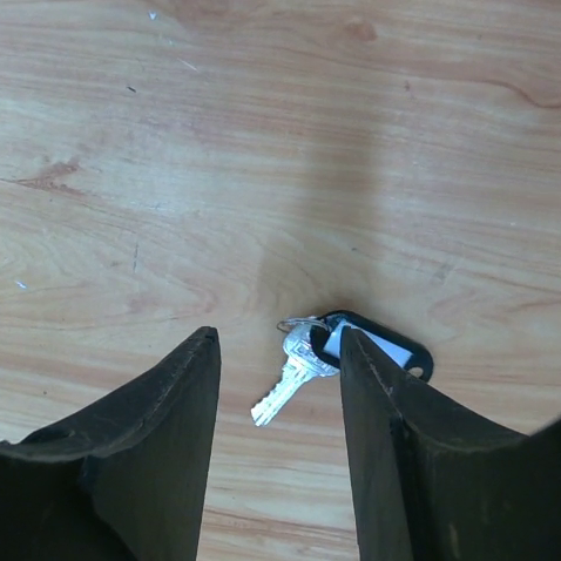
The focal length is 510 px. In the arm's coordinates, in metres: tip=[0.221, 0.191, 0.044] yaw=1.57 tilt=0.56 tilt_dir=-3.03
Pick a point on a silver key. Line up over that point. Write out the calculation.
Silver key: at (304, 366)
Where the gripper would land: (271, 299)
Error right in the image ≈ 0.012 m
Error up in the image ≈ -0.026 m
Image right, in the arm's axes = (cos(yaw), sin(yaw)) = (cos(1.57), sin(1.57)) = (0.001, 1.000)
Image up, in the arm's axes = (-sin(yaw), cos(yaw)) = (-1.000, 0.001)
Move = error right × image right + error up × image up = 0.012 × (0.001, 1.000) + (-0.026) × (-1.000, 0.001) = (0.026, 0.012) m
New position = tip + move = (0.221, 0.191) + (0.026, 0.012) = (0.247, 0.203) m
Length of the move = √(0.026² + 0.012²) = 0.029 m
Lined up before the move (within 0.02 m)? 0.029 ≥ 0.02, so no
